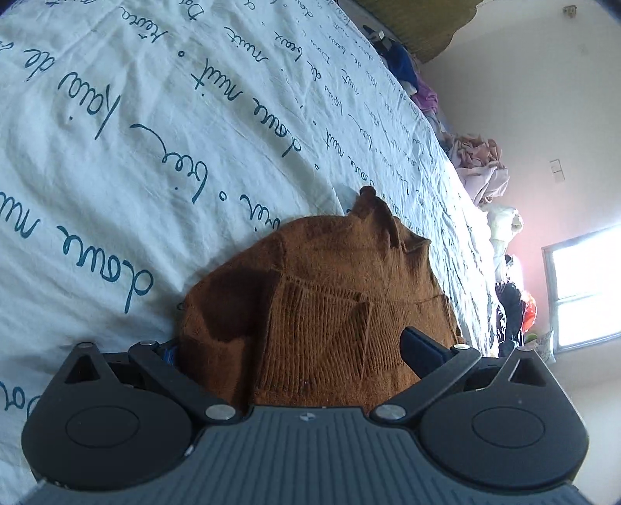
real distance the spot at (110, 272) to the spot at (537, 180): 244.4 cm
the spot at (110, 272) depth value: 9.7 cm
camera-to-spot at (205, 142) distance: 14.2 cm
